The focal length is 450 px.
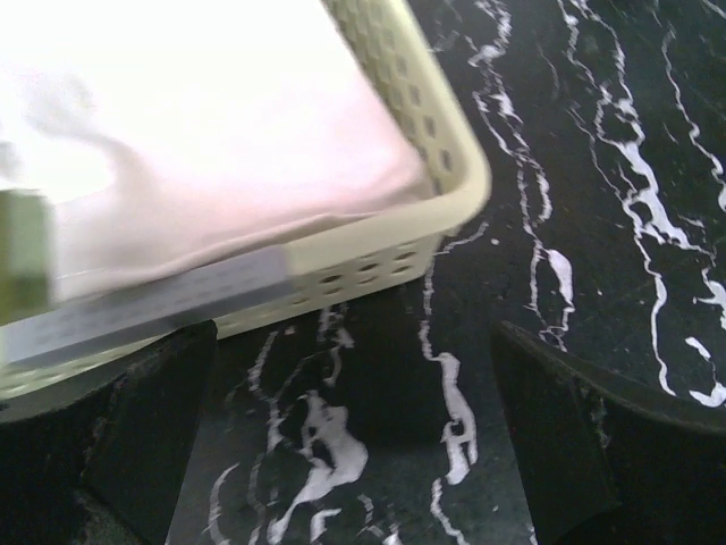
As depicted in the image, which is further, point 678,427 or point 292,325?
point 292,325

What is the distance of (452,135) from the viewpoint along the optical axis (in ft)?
0.455

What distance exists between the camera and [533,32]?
0.864 ft

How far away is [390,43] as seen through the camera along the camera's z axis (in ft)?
0.550

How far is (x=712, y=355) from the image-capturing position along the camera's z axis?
0.626 feet

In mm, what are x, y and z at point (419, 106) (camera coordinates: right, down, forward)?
(23, -61, 158)

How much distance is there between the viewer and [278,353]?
0.650ft

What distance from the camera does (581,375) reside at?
9.5 centimetres

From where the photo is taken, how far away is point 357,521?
173mm

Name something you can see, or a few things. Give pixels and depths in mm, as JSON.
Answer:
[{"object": "black marbled table", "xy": [591, 169], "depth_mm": 227}, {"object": "gloves", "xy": [228, 136], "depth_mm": 162}, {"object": "storage basket", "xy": [454, 149], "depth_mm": 139}]

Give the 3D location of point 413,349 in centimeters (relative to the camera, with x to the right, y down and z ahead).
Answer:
(2.6, 3.2, 19.7)

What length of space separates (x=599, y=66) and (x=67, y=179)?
0.273 m

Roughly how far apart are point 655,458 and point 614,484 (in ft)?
0.047

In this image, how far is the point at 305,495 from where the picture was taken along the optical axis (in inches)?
6.96

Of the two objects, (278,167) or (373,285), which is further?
(373,285)

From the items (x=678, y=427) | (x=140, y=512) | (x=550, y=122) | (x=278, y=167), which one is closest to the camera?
(x=678, y=427)

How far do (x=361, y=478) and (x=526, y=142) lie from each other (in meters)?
0.185

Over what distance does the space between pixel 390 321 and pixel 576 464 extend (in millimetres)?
116
